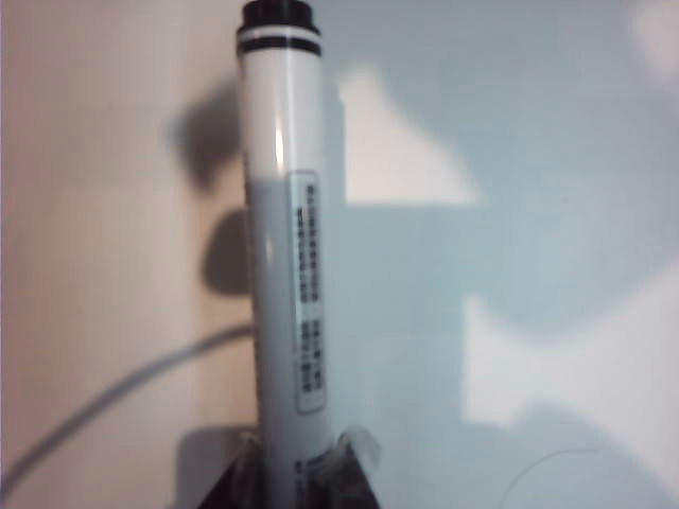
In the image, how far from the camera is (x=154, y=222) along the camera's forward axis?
12.6cm

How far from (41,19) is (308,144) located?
0.091 metres

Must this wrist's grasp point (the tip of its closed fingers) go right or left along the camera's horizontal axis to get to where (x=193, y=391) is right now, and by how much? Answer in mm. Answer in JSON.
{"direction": "left", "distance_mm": 31}

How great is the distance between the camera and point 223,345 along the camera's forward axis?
4.99 inches

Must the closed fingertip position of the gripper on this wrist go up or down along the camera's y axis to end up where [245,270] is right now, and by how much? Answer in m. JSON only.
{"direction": "up", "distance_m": 0.032}

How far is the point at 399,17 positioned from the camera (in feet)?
0.420

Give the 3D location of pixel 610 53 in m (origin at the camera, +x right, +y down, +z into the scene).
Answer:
(0.071, -0.054, 0.130)

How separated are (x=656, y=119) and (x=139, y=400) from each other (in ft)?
0.514

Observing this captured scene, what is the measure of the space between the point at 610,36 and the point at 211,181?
4.47 inches

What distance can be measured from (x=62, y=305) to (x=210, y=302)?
38 millimetres

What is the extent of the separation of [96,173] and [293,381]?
80 mm

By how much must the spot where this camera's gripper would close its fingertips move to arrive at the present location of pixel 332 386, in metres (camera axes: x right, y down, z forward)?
(0.005, -0.002, 0.032)

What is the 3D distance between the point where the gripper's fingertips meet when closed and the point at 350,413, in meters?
0.035

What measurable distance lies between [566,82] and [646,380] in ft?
0.274

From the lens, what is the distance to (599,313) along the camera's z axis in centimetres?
13.1

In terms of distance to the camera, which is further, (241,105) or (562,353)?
(562,353)

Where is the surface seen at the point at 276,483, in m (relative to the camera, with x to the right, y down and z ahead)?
(-0.013, 0.042, 0.089)

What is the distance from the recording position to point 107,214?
126 millimetres

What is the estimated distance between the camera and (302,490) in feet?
0.289

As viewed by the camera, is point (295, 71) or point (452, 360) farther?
point (452, 360)

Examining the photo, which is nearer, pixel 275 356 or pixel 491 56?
pixel 275 356

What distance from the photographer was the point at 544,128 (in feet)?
0.427

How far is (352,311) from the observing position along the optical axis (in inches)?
5.05

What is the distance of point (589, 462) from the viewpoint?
13.1 centimetres

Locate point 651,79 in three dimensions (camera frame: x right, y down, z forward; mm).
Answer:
(83, -47, 131)
